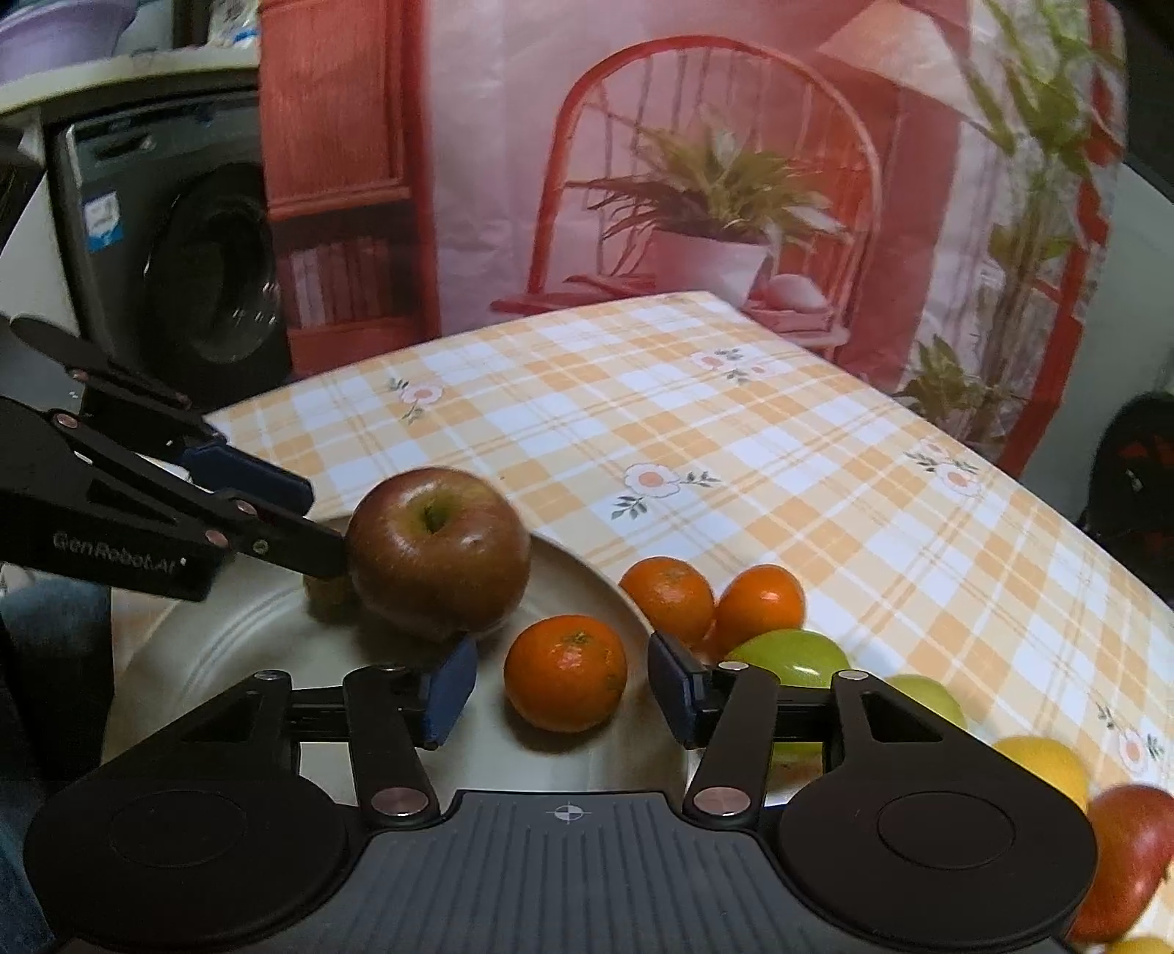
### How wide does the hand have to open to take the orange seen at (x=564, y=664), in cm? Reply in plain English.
To fit around the orange seen at (x=564, y=664), the fingers should spread 3.8 centimeters.

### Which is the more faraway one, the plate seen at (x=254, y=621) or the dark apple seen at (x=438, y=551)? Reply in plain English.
Comparing the plate seen at (x=254, y=621) with the dark apple seen at (x=438, y=551), the object at greater depth is the plate.

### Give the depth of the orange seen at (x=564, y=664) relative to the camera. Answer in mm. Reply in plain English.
The distance between the lens and the orange seen at (x=564, y=664) is 161 millimeters.

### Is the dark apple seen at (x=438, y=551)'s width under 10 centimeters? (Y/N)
Y

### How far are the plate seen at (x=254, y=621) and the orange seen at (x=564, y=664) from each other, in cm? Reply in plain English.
Between the plate seen at (x=254, y=621) and the orange seen at (x=564, y=664), the distance is 13.1 centimeters.

